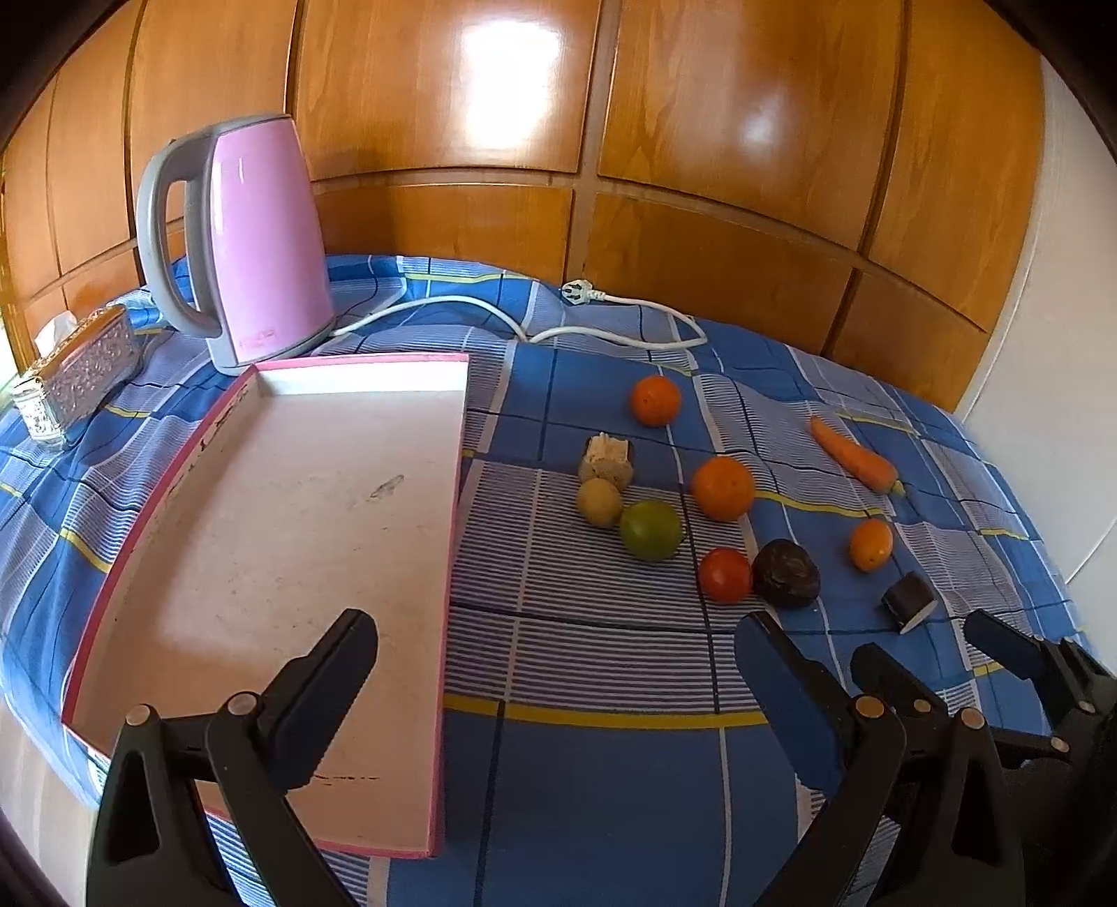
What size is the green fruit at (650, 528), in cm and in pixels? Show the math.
Real span ≈ 3.2 cm
Opposite edges: (645, 500), (657, 561)
Span in the image = √((657 − 645)² + (561 − 500)²) = 62 px
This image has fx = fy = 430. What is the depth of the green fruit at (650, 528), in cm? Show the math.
Distance = focal length × real span ÷ span in the image = 430 × 3.2 ÷ 62 = 22.2 cm
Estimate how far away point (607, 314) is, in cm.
44.6
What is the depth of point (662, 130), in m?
0.347
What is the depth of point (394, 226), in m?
0.435
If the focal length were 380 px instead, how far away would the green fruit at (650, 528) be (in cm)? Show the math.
Distance = focal length × real span ÷ span in the image = 380 × 3.2 ÷ 62 = 19.6 cm
